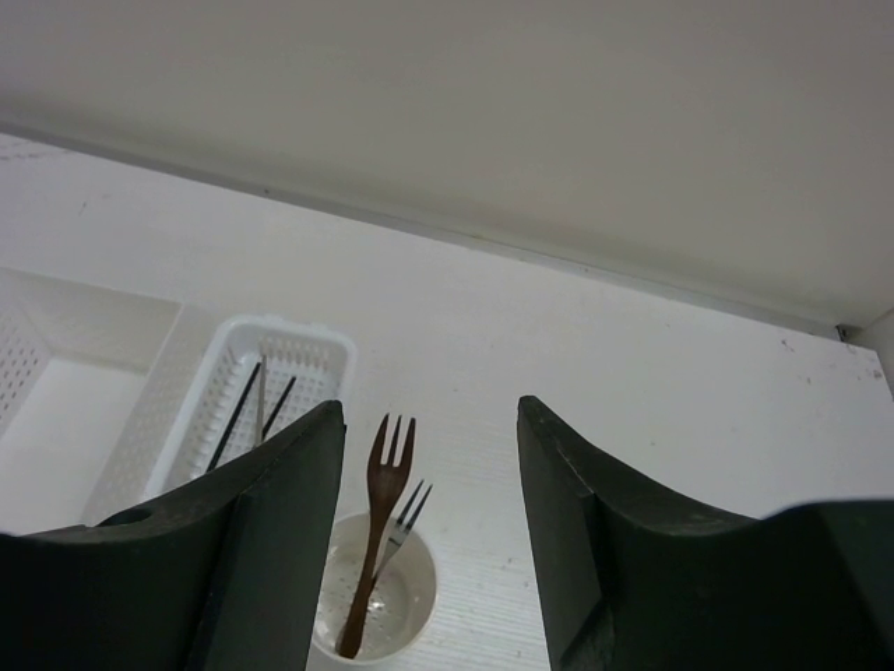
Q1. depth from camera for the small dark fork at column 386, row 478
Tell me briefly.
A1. 12.0 inches from the camera.

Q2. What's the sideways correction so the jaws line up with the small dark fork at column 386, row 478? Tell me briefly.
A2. Around 1.2 inches to the left.

